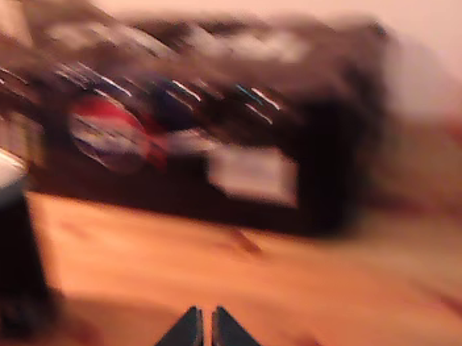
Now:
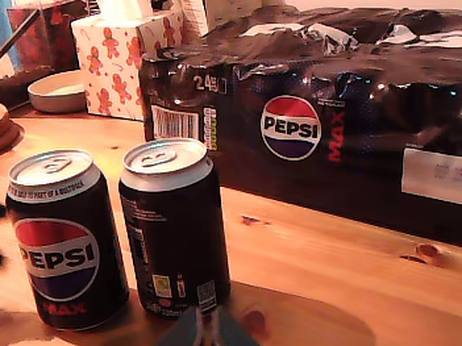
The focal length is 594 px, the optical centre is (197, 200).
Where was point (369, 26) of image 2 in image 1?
[171, 28]
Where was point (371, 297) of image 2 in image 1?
[190, 286]
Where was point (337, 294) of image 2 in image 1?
[159, 286]
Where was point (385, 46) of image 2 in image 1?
[185, 47]
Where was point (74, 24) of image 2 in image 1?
out of view
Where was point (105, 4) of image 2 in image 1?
out of view
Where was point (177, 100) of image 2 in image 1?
out of view
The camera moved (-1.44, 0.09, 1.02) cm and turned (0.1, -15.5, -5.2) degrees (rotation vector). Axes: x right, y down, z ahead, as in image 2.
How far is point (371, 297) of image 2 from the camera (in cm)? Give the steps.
In image 1: (190, 286)
Lens distortion: small
Without the rotation = (190, 286) rotated by (-0.1, 15.5, 5.2) degrees = (346, 296)
Shift in x = 346 - 371 = -25 px
Pixels from centre = 346 - 197 = 149 px
Depth = (focal length * move right - pixels from centre * move ahead) / shift = (594 * (-1.44) - 149 * 1.02) / (-25) = (-855.36 - 151.98) / (-25) = -1007.34 / (-25) = 40.3 cm
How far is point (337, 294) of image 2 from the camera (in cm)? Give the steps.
In image 1: (159, 286)
Lens distortion: small
Without the rotation = (159, 286) rotated by (-0.1, 15.5, 5.2) degrees = (313, 292)
Shift in x = 313 - 337 = -24 px
Pixels from centre = 313 - 197 = 116 px
Depth = (focal length * move right - pixels from centre * move ahead) / shift = (594 * (-1.44) - 116 * 1.02) / (-24) = (-855.36 - 118.32) / (-24) = -973.68 / (-24) = 40.6 cm
